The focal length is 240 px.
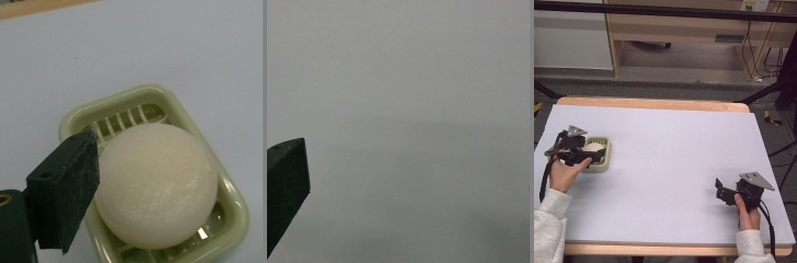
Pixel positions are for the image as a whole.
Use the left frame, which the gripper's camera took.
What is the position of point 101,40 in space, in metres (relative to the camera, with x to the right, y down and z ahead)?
(-0.031, -0.095, 0.254)

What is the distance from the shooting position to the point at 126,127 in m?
0.181

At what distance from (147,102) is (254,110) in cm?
9.7

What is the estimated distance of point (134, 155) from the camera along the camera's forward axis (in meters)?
0.123

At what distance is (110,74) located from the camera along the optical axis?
22.8 cm

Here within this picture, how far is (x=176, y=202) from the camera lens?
111 mm

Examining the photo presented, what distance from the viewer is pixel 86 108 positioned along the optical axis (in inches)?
6.63

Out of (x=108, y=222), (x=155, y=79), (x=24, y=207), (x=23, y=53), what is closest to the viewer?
(x=24, y=207)

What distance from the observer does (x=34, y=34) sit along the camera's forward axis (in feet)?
0.866

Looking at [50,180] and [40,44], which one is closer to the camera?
[50,180]

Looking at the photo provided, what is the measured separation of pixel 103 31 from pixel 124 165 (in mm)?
192

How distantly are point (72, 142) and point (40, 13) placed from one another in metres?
0.251

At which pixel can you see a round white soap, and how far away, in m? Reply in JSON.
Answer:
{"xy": [155, 190], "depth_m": 0.114}

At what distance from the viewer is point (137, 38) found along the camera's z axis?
0.254 m

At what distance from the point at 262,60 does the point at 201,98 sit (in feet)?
0.278

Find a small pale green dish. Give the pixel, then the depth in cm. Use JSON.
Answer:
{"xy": [237, 216], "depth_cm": 12.5}

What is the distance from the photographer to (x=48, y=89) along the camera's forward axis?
22.2 cm

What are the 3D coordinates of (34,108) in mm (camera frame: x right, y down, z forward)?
(-81, -19, 211)

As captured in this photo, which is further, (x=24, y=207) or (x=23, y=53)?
(x=23, y=53)
